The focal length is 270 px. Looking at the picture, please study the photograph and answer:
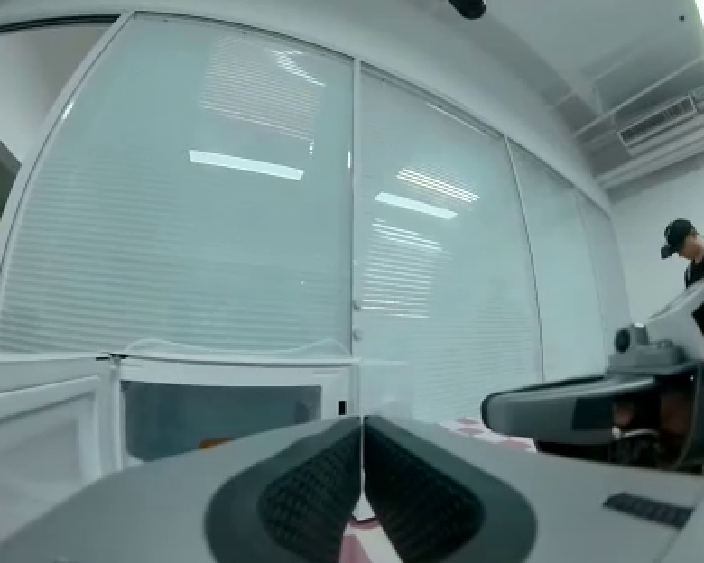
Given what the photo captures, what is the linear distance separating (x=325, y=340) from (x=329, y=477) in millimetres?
711

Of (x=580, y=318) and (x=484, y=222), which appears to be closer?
(x=484, y=222)

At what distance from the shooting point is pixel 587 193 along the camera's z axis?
76.87 inches

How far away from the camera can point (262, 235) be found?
76.9cm

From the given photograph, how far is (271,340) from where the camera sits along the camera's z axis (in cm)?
72.2

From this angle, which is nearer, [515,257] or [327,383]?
[327,383]

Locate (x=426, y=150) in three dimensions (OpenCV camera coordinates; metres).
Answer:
(0.337, -0.597, 1.143)

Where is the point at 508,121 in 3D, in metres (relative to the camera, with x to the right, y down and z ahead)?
(1.058, -1.100, 1.551)

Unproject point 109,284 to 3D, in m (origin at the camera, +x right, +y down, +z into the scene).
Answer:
(-0.629, 0.005, 0.574)

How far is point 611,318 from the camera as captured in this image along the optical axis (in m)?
1.706

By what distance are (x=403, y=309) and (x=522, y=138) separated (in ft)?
5.396

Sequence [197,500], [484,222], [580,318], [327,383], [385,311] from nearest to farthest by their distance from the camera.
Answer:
[197,500] → [327,383] → [385,311] → [484,222] → [580,318]

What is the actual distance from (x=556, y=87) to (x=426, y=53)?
5.530 feet

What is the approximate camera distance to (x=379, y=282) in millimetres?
895

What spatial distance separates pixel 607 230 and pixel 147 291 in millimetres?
3404

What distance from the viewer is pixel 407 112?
1.153m

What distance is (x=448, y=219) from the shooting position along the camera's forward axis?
109.7cm

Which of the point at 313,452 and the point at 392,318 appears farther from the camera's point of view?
the point at 392,318

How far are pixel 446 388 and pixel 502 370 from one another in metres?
0.335

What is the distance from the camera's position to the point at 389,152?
1.045 m

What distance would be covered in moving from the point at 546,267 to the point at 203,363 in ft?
5.501

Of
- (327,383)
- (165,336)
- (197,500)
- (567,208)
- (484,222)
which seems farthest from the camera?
(567,208)

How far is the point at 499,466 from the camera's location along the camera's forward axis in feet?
0.209
